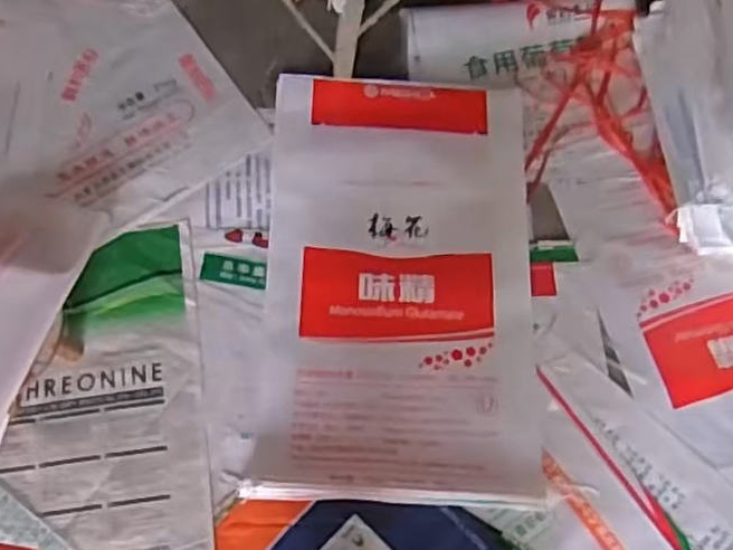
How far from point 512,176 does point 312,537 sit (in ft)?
2.74

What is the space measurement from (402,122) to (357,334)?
492 millimetres

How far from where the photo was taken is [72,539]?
4.348 ft

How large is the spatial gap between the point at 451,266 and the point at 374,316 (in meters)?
0.19

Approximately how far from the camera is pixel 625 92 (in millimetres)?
1732

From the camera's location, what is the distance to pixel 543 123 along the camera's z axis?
66.54 inches

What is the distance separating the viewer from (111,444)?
55.06 inches

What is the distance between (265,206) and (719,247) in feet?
2.94

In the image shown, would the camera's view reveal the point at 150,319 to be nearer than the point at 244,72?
Yes

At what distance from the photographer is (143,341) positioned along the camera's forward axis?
1.49m

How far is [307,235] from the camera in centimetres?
155.4

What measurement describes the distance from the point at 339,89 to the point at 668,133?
69.4 cm

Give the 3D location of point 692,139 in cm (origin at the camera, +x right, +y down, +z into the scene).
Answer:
(65.0, -27.2, 157.3)

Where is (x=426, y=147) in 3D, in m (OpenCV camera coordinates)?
(0.128, -0.275, 1.656)

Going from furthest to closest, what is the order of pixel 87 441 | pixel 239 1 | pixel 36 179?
pixel 239 1 > pixel 36 179 > pixel 87 441

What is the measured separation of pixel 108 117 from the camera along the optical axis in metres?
1.65

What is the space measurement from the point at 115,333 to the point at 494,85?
974 mm

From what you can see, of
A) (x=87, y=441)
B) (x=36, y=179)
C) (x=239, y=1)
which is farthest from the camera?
(x=239, y=1)

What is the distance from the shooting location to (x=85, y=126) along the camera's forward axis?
1634 millimetres

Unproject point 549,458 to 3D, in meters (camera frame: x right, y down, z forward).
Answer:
(0.334, 0.337, 1.425)

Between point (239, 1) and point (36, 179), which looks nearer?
point (36, 179)

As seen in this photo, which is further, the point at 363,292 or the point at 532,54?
the point at 532,54

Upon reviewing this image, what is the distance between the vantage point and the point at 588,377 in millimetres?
1490
